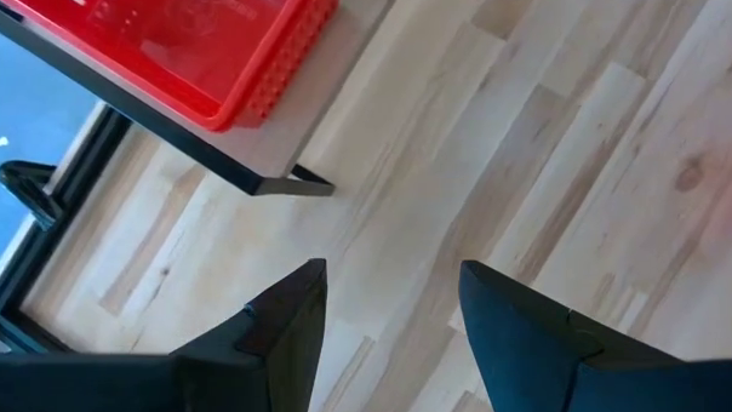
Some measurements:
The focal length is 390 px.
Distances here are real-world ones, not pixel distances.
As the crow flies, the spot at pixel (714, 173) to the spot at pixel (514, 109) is 181 millimeters.
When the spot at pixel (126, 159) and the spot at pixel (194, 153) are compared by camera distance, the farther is the spot at pixel (126, 159).
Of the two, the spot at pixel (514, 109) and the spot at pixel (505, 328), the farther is the spot at pixel (514, 109).
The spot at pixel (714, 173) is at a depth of 341 millimeters.
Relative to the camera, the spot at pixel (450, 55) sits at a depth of 369 millimeters.
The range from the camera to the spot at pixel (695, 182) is 342 millimeters.
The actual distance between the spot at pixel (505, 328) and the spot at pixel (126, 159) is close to 416 millimeters.
